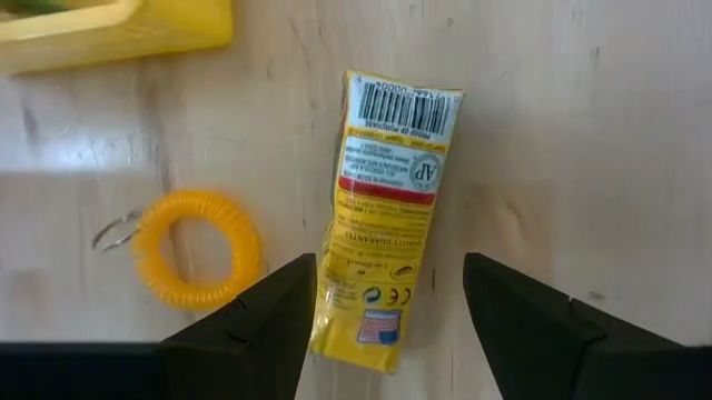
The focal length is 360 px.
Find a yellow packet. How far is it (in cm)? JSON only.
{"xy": [398, 116], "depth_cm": 9.8}
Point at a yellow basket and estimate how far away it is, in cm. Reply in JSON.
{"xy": [117, 29], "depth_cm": 11.0}
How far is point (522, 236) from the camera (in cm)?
11.6
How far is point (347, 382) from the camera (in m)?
0.14
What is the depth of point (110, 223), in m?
0.16
